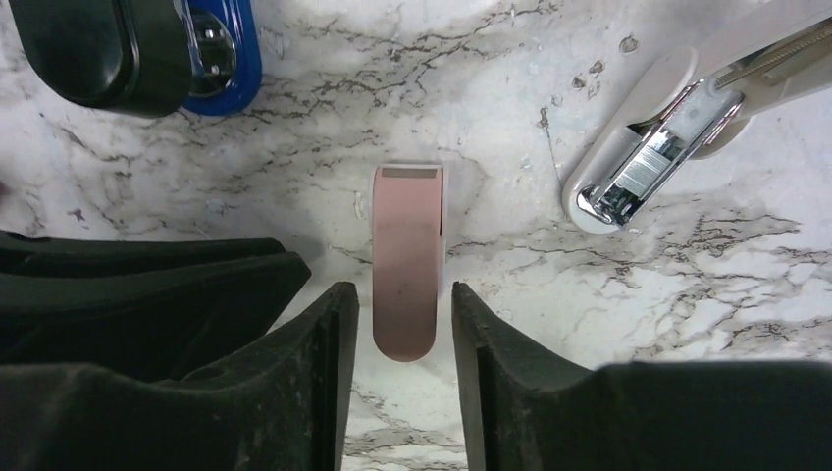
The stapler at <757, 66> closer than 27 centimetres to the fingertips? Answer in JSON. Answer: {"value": true}
